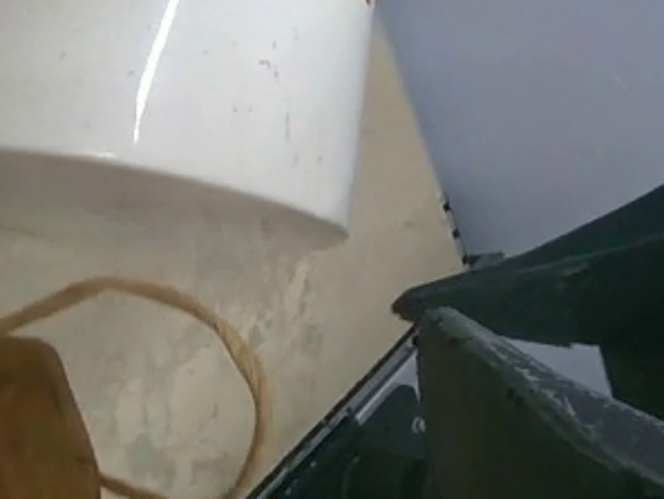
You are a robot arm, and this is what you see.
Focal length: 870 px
Point (83, 180) sits 32.9 cm from the camera.
Of point (334, 385) and point (338, 34), the more distant from the viewpoint is point (334, 385).
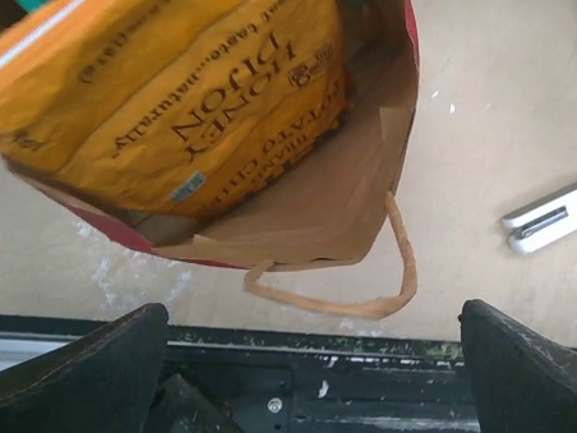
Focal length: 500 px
Point (111, 244) sits 45.6 cm from the camera.
Of point (171, 427) and point (539, 395), the more distant from the viewpoint is point (171, 427).
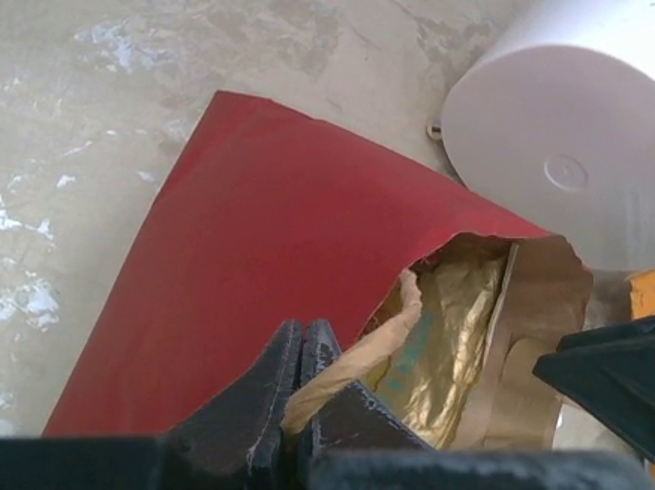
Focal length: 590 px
Point (588, 180) sits 45.8 cm from the camera.
Of point (357, 122) and point (50, 113), the more distant from the viewpoint is point (357, 122).
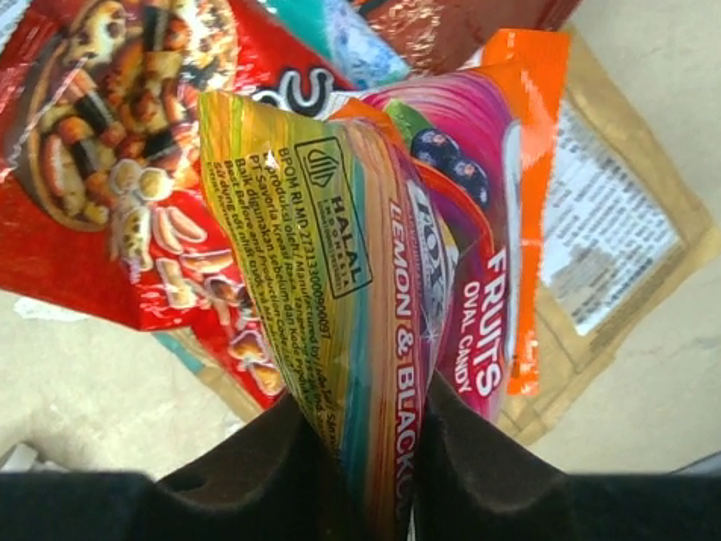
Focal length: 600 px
Point (496, 376) sits 15.2 cm from the camera.
Of point (220, 243) and point (184, 429), the more distant from the viewpoint is point (184, 429).
